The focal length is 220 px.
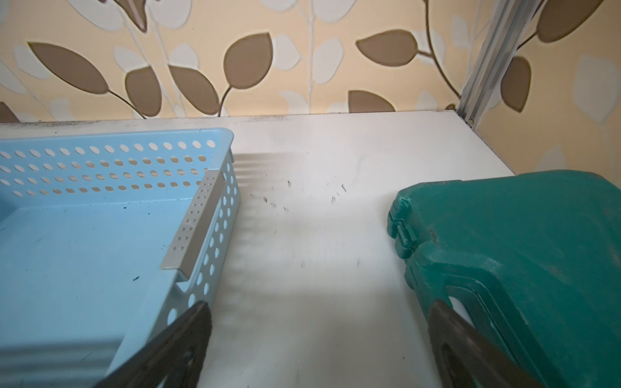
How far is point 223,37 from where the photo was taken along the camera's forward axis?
38.0 cm

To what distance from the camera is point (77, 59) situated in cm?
38.0

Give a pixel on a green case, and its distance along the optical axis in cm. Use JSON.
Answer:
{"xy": [521, 241], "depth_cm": 15.4}

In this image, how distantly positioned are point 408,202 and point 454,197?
0.129ft

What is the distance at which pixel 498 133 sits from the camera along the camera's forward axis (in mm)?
335

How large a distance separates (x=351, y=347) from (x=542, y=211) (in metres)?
0.180

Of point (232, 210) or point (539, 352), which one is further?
point (232, 210)

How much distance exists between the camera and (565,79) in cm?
25.0

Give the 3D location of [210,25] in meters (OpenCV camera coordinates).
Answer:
(-0.172, -0.264, 0.369)

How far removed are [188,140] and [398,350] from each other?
10.12 inches

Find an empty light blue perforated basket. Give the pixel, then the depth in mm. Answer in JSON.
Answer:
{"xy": [117, 138], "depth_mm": 215}

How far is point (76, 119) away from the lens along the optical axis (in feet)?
1.424

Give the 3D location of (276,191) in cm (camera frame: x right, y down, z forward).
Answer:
(-4.5, -0.1, 27.9)

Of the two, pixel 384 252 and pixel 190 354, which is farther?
pixel 384 252

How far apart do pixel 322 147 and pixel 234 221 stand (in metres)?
0.185

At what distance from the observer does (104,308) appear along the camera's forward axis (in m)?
0.178

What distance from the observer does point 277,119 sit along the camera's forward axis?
17.07 inches

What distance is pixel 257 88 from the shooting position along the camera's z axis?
1.427 feet

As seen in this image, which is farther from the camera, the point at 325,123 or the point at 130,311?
the point at 325,123
